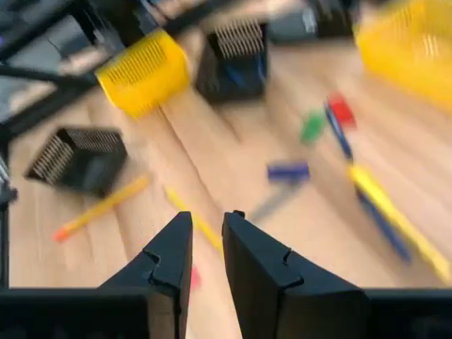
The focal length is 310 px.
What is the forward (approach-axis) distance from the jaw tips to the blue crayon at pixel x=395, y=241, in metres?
It's 0.163 m.

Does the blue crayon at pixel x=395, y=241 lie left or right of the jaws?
That's right.

